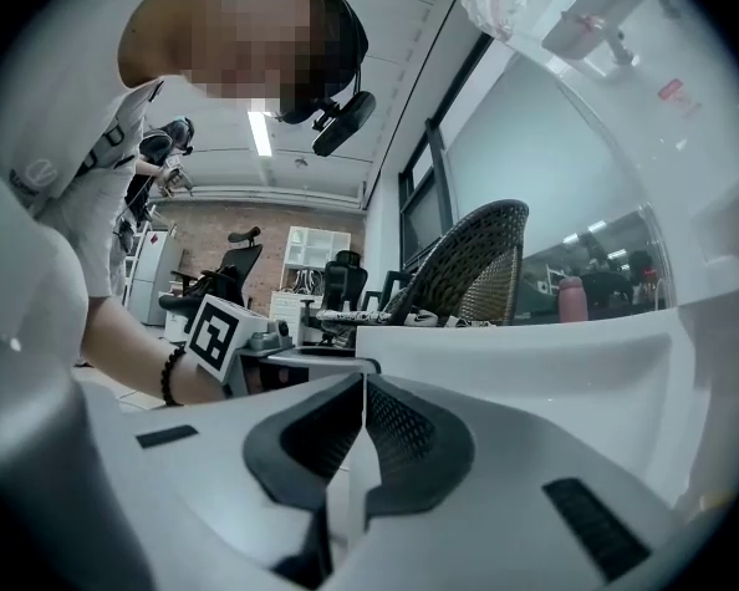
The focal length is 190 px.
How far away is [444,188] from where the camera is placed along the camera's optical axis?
1364mm

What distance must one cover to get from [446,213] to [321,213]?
2617mm

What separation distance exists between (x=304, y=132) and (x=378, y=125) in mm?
1035

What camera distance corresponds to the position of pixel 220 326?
149 millimetres

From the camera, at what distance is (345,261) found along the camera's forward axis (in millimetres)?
1831

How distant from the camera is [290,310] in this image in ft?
7.542

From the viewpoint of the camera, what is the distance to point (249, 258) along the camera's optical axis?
1.387 meters

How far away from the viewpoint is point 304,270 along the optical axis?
248.8 centimetres

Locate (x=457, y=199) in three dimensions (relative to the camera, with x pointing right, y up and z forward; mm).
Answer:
(700, 754, 1300)

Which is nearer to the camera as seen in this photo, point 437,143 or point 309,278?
point 437,143

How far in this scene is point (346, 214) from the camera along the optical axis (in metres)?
3.378

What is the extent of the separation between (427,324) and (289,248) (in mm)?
2946

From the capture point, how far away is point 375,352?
0.174 m

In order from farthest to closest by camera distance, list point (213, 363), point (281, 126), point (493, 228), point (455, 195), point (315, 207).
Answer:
point (315, 207) → point (281, 126) → point (455, 195) → point (493, 228) → point (213, 363)

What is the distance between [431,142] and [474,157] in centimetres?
70.9

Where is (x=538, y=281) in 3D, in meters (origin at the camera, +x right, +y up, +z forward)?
(0.913, 0.060, 0.813)

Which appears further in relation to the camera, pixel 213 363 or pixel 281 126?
pixel 281 126
